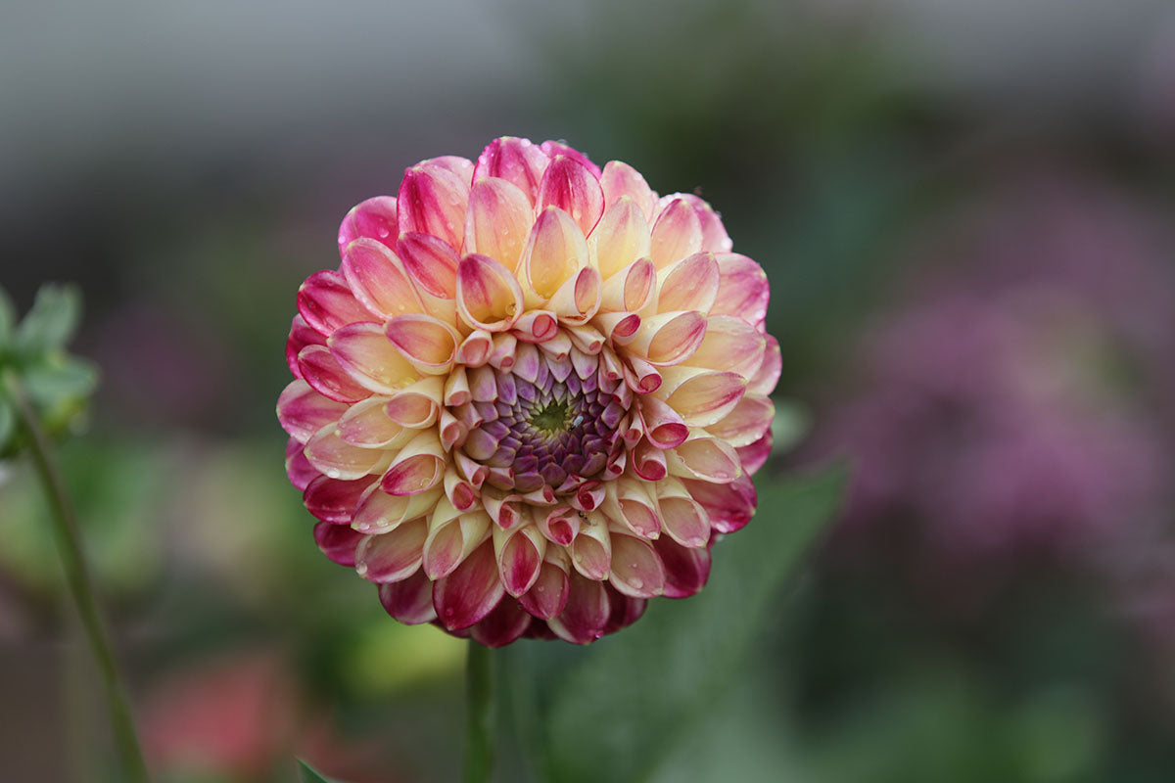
Which is nearer to the camera, would you say: the green leaf at (59, 382) or the spot at pixel (373, 281)?
=> spot at pixel (373, 281)
Can you measure the unopened central florets at (544, 423) to the pink-tipped petal at (498, 221)? Use meters. Digits only.
=> 0.038
Tell me how far into the scene the unopened central florets sits, measured from the camera. Use meters. Digits only.
=> 0.316
What's the z-distance of the magenta outer petal at (469, 590) from the camera? Use meters. Digits only.
=> 0.314
So how far away from us is the pink and cream dahlia bloom in this picture? Use meters. Digits only.
=> 0.319
distance from camera to the dahlia leaf at (49, 321)? Use meters. Digits only.
=> 0.379
